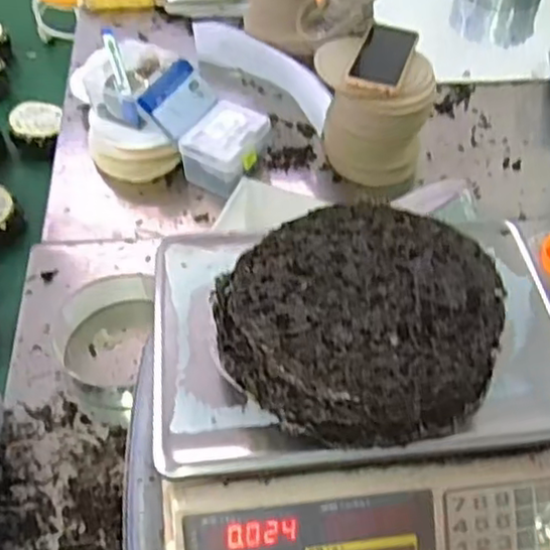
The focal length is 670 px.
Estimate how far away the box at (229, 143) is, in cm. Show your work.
Edge pixels: (253, 109), (193, 185)
True size ≈ 14.7 cm
Size in the image = √((253 - 193)² + (185 - 109)²) = 97 px
Distance = focal length × true size / size in the image = 670 × 14.7 / 97 = 101.5 cm
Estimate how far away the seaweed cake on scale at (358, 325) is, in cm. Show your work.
Edge pixels: (212, 315), (506, 315)
True size ≈ 22.1 cm
Size in the image = 506 - 212 = 294 px
Distance = focal length × true size / size in the image = 670 × 22.1 / 294 = 50.4 cm
